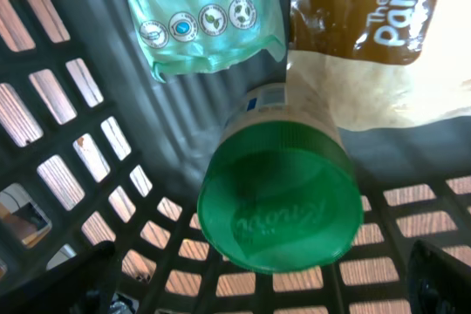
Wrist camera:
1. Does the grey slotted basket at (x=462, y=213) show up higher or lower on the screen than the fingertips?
higher
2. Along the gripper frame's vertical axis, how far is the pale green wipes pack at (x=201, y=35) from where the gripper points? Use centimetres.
up by 6.5
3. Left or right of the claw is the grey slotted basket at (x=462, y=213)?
right
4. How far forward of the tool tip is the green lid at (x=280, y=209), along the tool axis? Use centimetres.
1.9
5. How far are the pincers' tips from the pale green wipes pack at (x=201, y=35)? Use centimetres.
10.9
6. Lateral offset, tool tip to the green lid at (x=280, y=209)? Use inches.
right by 0.5
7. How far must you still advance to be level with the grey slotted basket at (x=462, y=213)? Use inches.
2.1
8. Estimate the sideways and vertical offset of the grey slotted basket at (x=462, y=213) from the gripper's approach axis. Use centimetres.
right by 11.7 / down by 2.2
